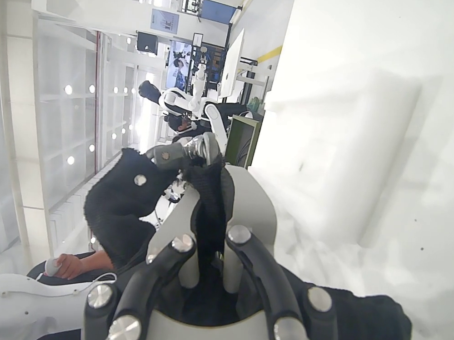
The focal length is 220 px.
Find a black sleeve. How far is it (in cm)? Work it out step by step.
Location: (115, 203)
Endpoints: (106, 252), (143, 155)
Size in pixels = √((143 - 106)² + (252 - 155)²) = 104 px
Actual size ≈ 5.4 cm
Distance from the camera = focal length · actual size / size in pixels = 220 · 5.4 / 104 = 11.4 cm
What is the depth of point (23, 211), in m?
4.247
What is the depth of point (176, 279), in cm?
8.3
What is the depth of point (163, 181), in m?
0.124
